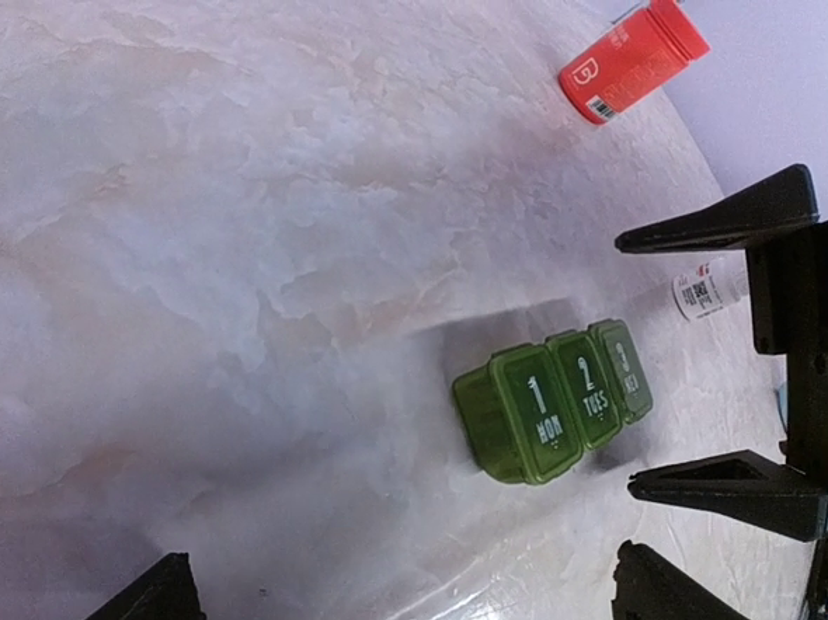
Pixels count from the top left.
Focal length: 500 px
If a spotlight crossed the photo starting at the left edge, would it light the small white bottle near (x=709, y=288) before or after lighting the centre?
A: after
B: before
A
Which word, right or left, makes 'the red bottle near (x=653, y=45) is not to the ___ of the gripper' false from the camera's view?
A: right
B: left
A
